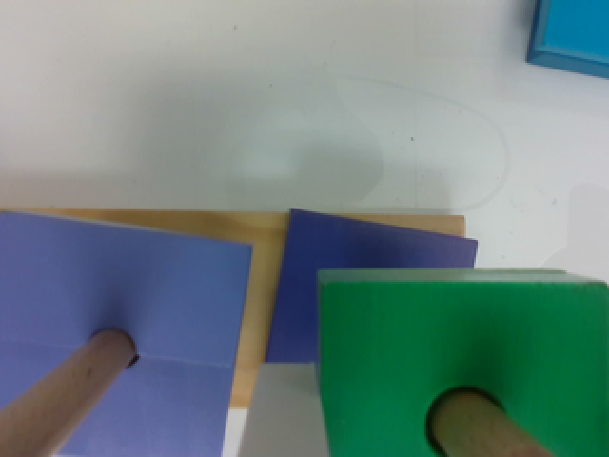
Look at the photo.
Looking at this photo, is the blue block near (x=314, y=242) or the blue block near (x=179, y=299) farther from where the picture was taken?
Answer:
blue block near (x=314, y=242)
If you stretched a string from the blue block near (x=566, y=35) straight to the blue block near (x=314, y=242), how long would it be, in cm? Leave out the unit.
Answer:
14.3
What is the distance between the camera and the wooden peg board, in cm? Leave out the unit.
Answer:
25.7
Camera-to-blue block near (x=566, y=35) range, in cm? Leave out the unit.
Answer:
25.7
